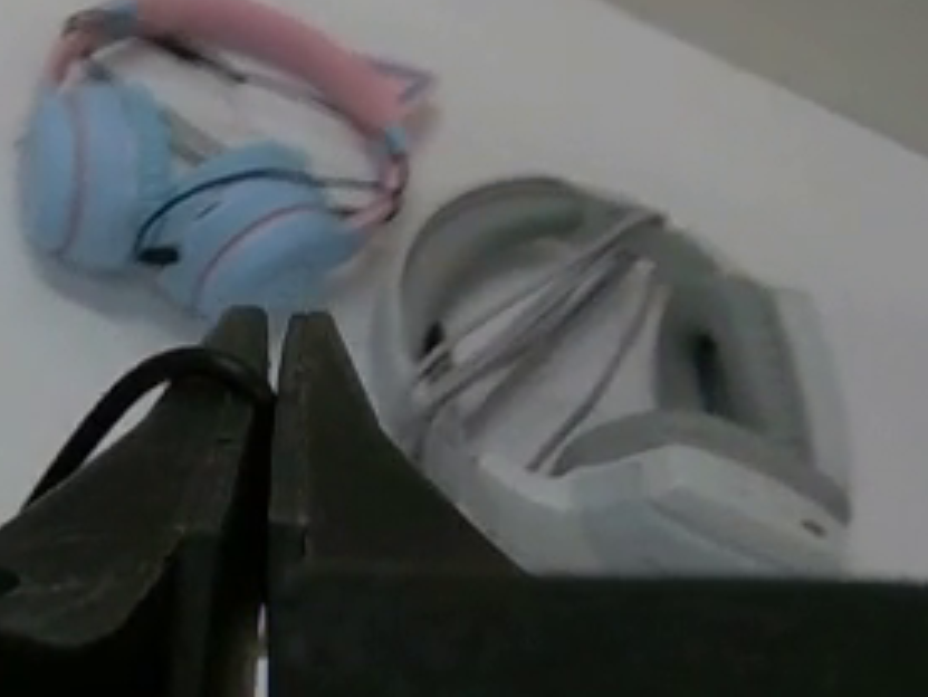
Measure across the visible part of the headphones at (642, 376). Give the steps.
True size ≈ 18.8 cm
Edges: (382, 372), (831, 379)
Apparent size = √((831 - 382)² + (379 - 372)²) = 449 px
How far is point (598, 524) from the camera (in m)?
0.503
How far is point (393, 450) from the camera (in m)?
0.101
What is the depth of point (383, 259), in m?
0.634
